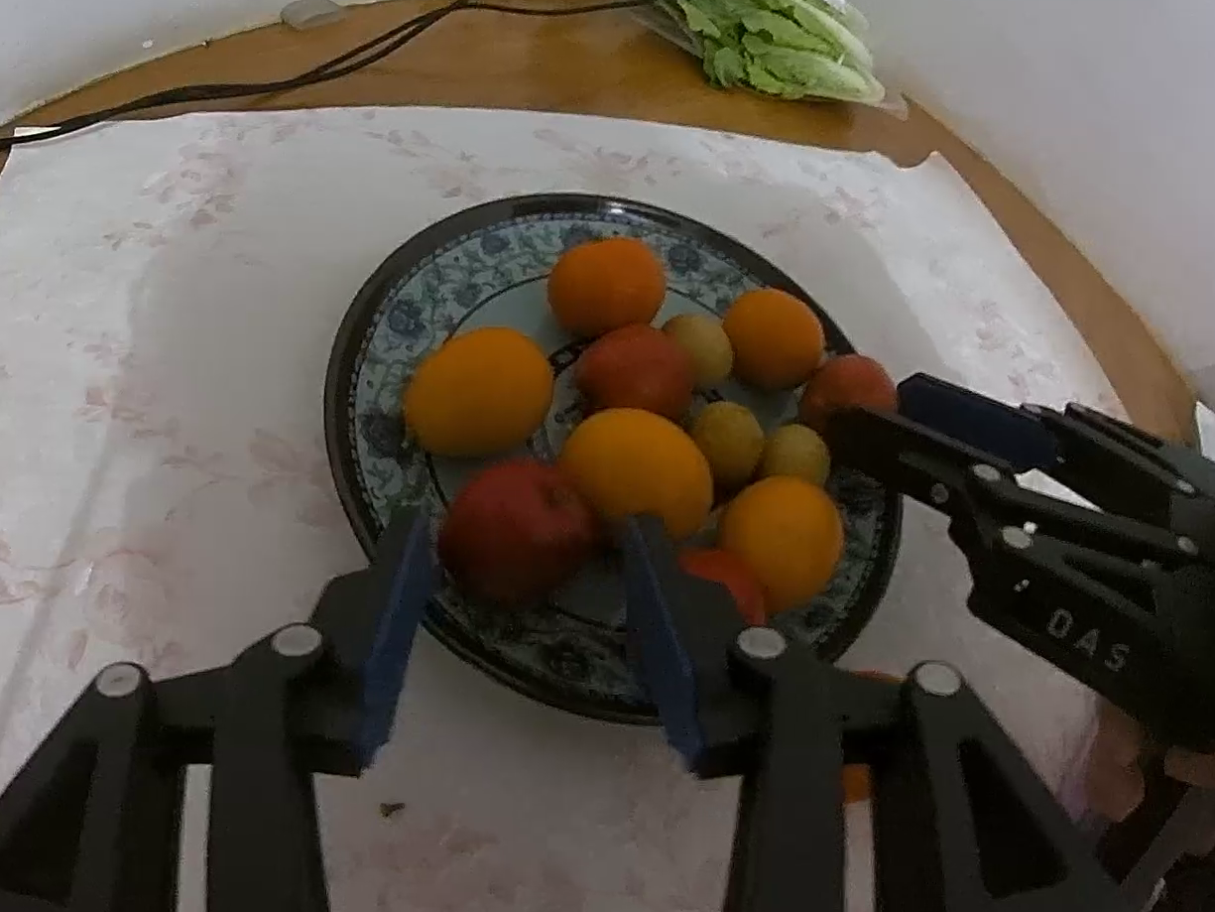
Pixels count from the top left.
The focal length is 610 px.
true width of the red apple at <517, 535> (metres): 0.03
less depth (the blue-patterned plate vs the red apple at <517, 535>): red apple
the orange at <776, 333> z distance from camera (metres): 0.18
